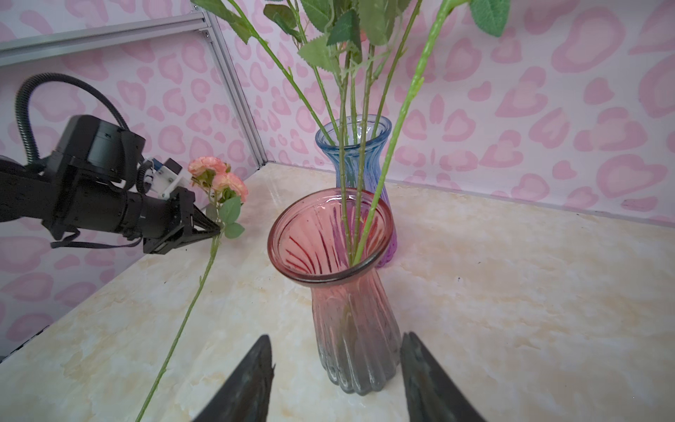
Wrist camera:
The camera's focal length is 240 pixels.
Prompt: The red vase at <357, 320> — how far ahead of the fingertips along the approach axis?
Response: 0.084m

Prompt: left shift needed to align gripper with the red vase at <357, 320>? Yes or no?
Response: no

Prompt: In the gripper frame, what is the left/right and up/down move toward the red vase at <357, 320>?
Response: right 0.022m; down 0.087m

